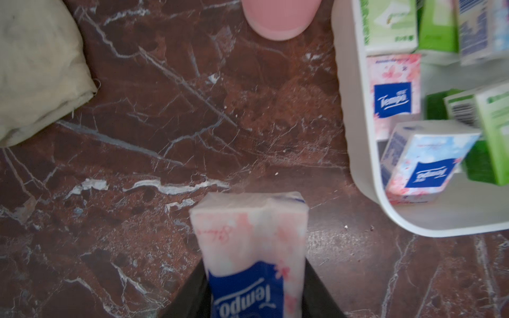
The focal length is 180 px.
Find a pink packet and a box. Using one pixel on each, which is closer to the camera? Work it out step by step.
Pink packet: at (250, 228), depth: about 7.3 cm
Box: at (389, 18), depth: about 16.2 cm
Depths: 7.3 < 16.2
Answer: pink packet
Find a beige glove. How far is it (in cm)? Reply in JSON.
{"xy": [46, 83], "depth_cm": 20.0}
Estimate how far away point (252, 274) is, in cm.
7.2
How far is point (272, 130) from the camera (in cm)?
20.3
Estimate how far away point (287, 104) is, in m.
0.201
